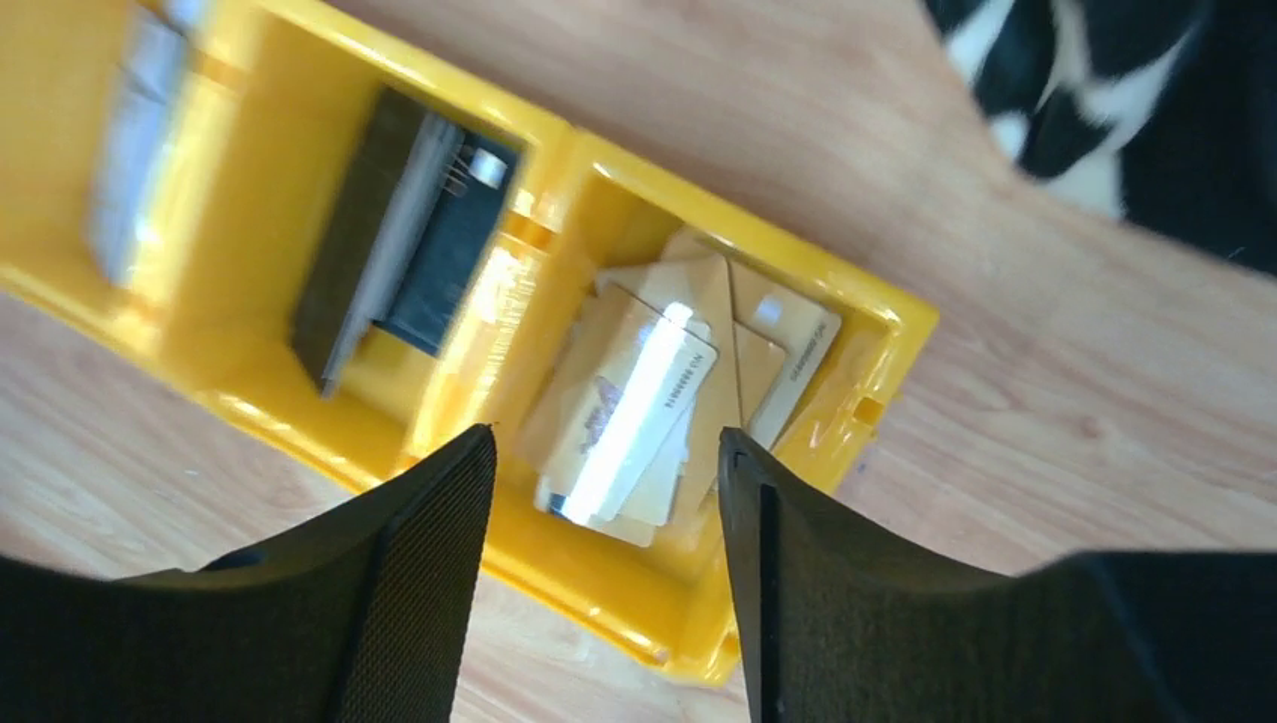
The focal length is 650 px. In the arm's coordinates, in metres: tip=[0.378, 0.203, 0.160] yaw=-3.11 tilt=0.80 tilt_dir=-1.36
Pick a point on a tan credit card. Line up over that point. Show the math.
Tan credit card: at (636, 368)
Going straight down, the gripper lands at: (669, 382)
Offset right in the picture: about -0.014 m
Offset up in the picture: about 0.005 m
Picture right, in the arm's axes = (cos(yaw), sin(yaw)) = (cos(-3.11), sin(-3.11)) = (-1.000, -0.032)
Picture up, in the arm's axes = (-sin(yaw), cos(yaw)) = (0.032, -1.000)
Move = offset right * picture right + offset up * picture up = -0.014 * (-1.000, -0.032) + 0.005 * (0.032, -1.000) = (0.014, -0.005) m
New position = tip + move = (0.378, 0.203) + (0.014, -0.005) = (0.392, 0.198) m
Length of the move = sqrt(0.014^2 + (-0.005)^2) = 0.015 m
Lined up to begin with (within 0.02 m)? 0.015 < 0.02, so yes
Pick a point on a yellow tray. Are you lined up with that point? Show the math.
Yellow tray: at (289, 64)
Going straight down, the gripper lands at: (669, 382)
Offset right in the picture: about -0.127 m
Offset up in the picture: about 0.114 m
Picture right, in the arm's axes = (cos(yaw), sin(yaw)) = (cos(-3.11), sin(-3.11)) = (-1.000, -0.032)
Picture up, in the arm's axes = (-sin(yaw), cos(yaw)) = (0.032, -1.000)
Move = offset right * picture right + offset up * picture up = -0.127 * (-1.000, -0.032) + 0.114 * (0.032, -1.000) = (0.131, -0.110) m
New position = tip + move = (0.378, 0.203) + (0.131, -0.110) = (0.509, 0.093) m
Length of the move = sqrt(0.131^2 + (-0.110)^2) = 0.171 m
Lined up (within 0.02 m)? 0.171 >= 0.02, so no
